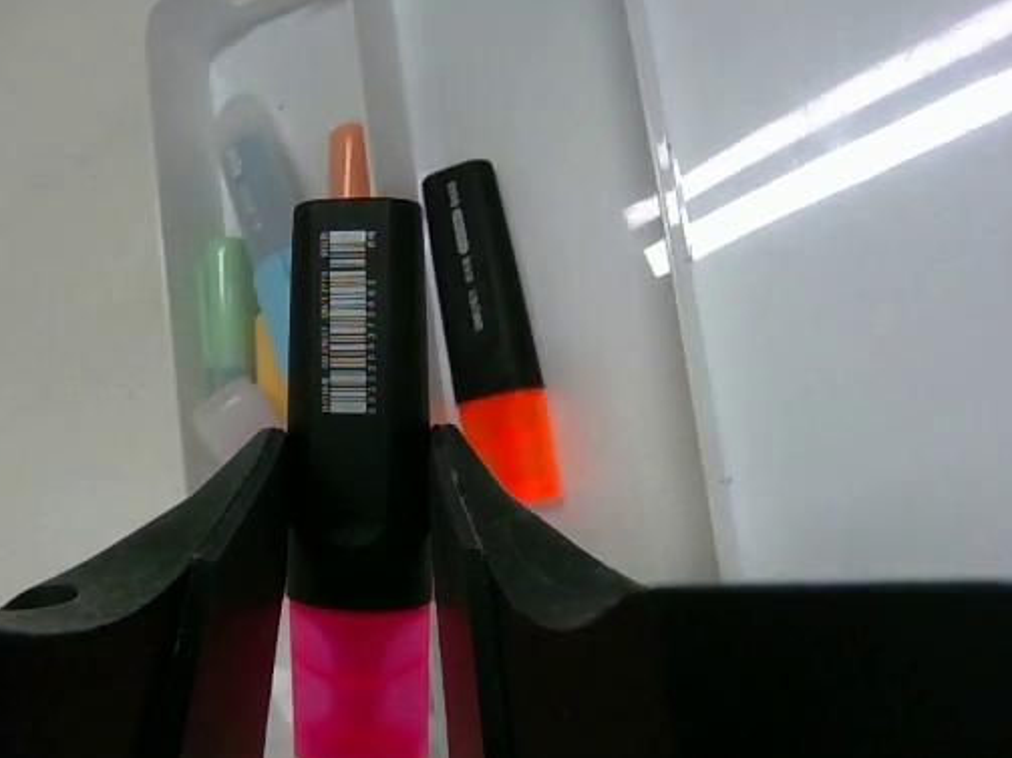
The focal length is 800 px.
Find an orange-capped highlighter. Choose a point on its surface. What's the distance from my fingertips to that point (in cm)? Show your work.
Where the fingertips would meet: pixel (362, 444), depth ≈ 14.9 cm
Orange-capped highlighter: pixel (499, 395), depth ≈ 23.0 cm
Forward = object depth − fingertip depth = 23.0 − 14.9 = 8.1 cm
Right of the fingertips ≈ 3.7 cm
Down from the fingertips ≈ -0.4 cm
Distance = √(forward² + right² + down²) = √(8.1² + 3.7² + (-0.4)²) = 8.9 cm
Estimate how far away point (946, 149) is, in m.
0.196
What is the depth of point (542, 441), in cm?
22.8
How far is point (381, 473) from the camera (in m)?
0.136
